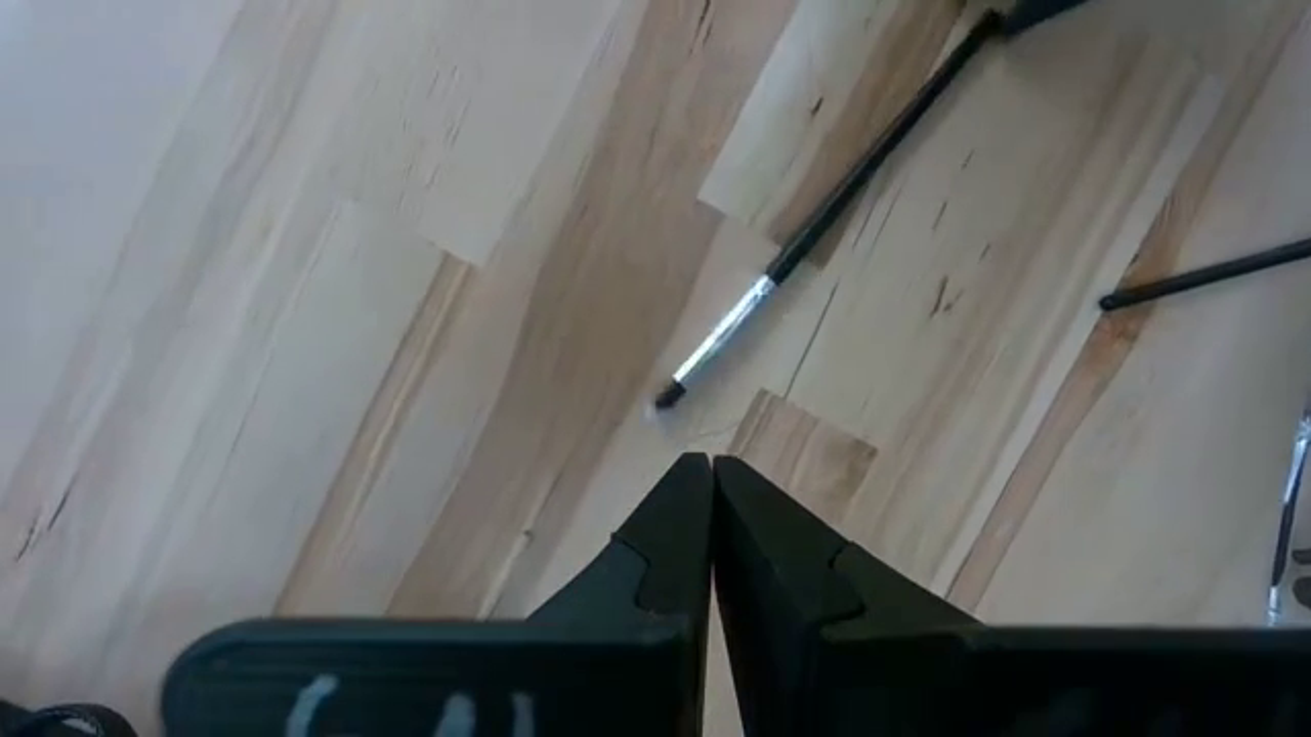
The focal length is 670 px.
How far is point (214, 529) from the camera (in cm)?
18.9
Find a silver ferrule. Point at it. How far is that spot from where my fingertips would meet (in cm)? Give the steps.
Where the fingertips would meet: pixel (721, 489), depth ≈ 11.0 cm
Silver ferrule: pixel (730, 324), depth ≈ 19.8 cm
Ahead = object depth − fingertip depth = 19.8 − 11.0 = 8.8 cm
Right of the fingertips ≈ 1.1 cm
Down from the fingertips ≈ -3.4 cm
Distance = √(ahead² + right² + down²) = √(8.8² + 1.1² + (-3.4)²) = 9.5 cm
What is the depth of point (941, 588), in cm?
21.5
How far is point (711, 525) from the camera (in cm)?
8.0
